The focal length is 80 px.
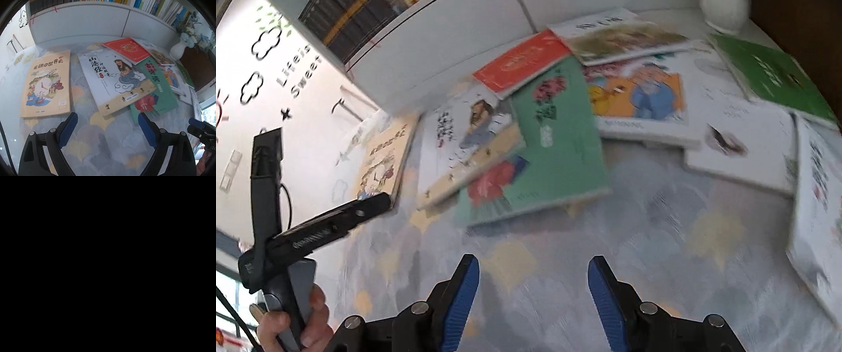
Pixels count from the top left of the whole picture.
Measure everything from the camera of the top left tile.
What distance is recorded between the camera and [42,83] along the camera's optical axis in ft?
0.607

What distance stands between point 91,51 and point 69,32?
0.188 meters

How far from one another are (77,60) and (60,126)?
0.230 m

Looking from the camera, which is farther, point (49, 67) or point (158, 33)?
point (158, 33)

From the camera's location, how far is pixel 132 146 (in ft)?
0.534

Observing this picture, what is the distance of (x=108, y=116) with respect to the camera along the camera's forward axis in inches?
7.39

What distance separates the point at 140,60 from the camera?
26.3 centimetres

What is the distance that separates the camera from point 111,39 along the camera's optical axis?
35.0 centimetres

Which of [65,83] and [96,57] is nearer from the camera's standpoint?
[65,83]

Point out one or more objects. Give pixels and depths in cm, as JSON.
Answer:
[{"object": "table", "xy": [83, 146], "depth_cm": 14.9}, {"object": "green book", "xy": [158, 87], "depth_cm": 21.9}]

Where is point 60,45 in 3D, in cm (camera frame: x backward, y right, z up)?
(-28.5, -20.2, 19.6)

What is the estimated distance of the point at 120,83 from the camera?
0.744ft

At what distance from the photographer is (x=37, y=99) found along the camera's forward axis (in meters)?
0.162

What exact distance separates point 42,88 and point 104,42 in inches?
11.77

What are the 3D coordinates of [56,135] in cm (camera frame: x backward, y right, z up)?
(-6.1, -4.9, -4.4)

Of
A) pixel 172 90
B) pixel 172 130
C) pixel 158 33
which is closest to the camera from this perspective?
pixel 172 130

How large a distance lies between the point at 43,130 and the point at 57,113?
0.225ft

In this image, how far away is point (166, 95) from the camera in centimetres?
20.8
